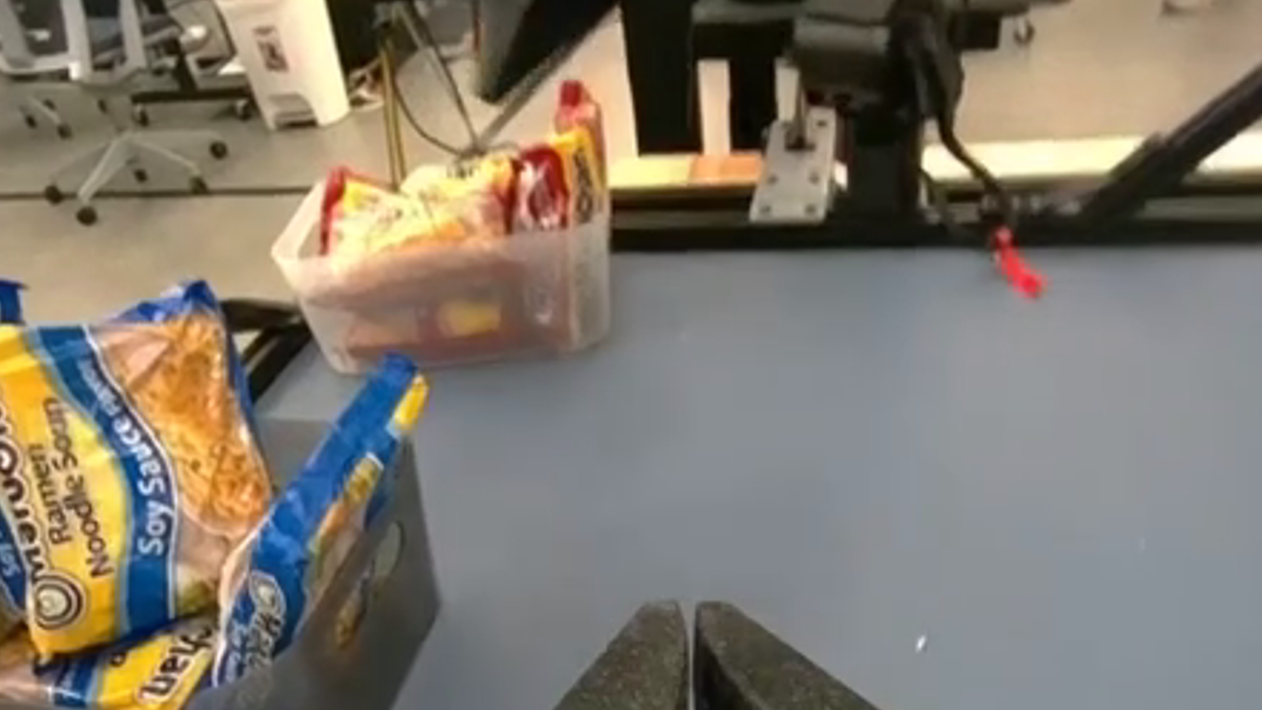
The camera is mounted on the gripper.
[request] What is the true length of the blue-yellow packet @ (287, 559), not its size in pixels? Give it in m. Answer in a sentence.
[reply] The longest measurement of the blue-yellow packet @ (287, 559) is around 0.123 m.
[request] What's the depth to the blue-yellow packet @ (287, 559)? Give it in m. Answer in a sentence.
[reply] Measured from the camera, the blue-yellow packet @ (287, 559) is 0.270 m away.
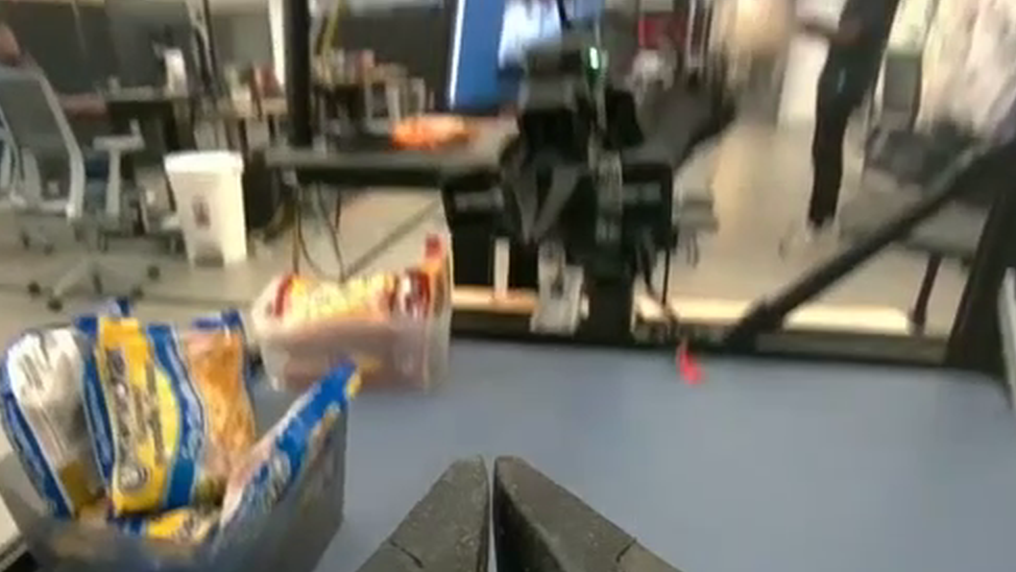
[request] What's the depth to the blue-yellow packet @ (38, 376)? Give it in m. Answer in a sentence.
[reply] Measured from the camera, the blue-yellow packet @ (38, 376) is 0.412 m away.
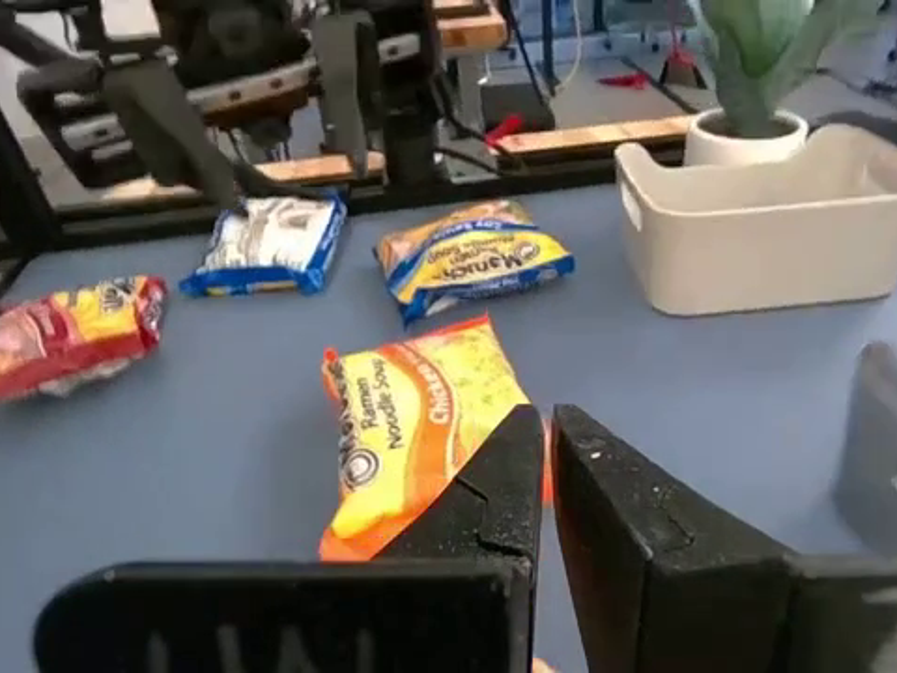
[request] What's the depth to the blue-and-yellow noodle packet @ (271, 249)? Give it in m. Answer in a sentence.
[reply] Measured from the camera, the blue-and-yellow noodle packet @ (271, 249) is 0.492 m away.
